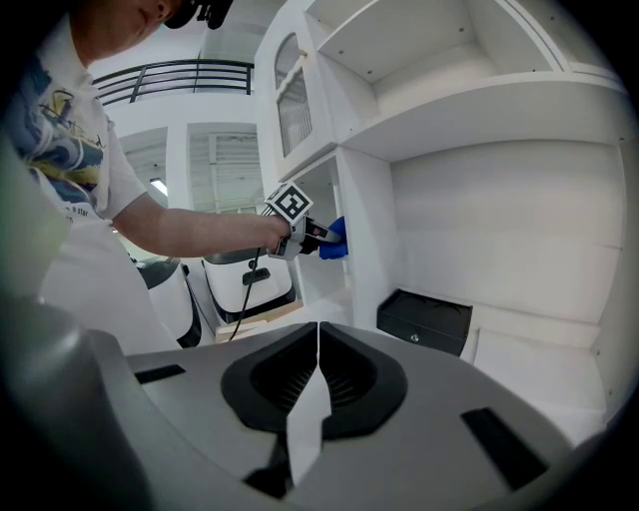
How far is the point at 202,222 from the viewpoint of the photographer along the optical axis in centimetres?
22.9

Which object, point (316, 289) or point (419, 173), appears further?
point (316, 289)

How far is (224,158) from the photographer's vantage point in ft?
6.901

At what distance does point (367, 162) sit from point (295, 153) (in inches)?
8.15

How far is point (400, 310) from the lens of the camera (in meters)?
0.390

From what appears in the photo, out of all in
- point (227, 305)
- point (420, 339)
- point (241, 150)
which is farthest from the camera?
point (241, 150)

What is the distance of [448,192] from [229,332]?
95.4 centimetres

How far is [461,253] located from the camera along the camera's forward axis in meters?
0.323

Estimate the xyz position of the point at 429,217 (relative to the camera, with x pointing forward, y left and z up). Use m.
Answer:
(0.373, -0.312, 0.099)

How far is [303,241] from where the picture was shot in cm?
32.7

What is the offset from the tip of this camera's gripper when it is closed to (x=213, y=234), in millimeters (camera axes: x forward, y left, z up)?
(134, 188, 85)

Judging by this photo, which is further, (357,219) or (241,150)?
(241,150)

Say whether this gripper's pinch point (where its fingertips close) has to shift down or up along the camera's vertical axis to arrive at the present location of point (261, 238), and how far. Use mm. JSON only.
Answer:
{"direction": "up", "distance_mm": 81}

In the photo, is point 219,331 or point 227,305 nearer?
point 219,331

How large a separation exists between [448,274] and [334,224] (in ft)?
1.193

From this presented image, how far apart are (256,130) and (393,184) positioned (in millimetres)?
1876

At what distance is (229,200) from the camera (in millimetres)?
3055

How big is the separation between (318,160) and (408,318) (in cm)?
47.7

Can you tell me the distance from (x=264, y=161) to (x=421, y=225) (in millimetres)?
1541

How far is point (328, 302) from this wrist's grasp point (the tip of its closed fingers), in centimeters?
52.2

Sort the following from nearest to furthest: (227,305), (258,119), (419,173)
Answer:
(419,173)
(227,305)
(258,119)

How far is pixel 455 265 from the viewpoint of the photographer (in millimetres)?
342

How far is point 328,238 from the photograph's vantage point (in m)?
0.360

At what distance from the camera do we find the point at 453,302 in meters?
0.344

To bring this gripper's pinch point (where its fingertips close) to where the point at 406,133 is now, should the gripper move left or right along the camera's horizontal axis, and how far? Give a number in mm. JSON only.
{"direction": "right", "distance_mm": 178}

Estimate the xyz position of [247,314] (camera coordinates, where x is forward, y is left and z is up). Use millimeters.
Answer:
(806, 434, -375)

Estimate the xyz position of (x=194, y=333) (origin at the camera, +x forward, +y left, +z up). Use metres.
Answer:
(0.623, 0.690, -0.450)
